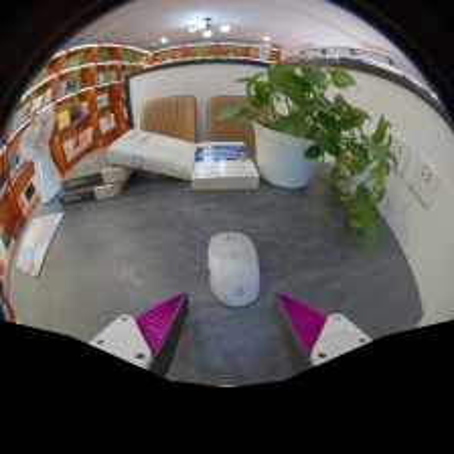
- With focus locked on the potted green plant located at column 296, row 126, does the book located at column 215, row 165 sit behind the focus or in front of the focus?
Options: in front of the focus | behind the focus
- behind the focus
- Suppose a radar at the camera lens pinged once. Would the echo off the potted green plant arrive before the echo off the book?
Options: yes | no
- yes
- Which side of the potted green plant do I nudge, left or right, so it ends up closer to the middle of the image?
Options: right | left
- right
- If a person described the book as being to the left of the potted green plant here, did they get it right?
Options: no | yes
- yes
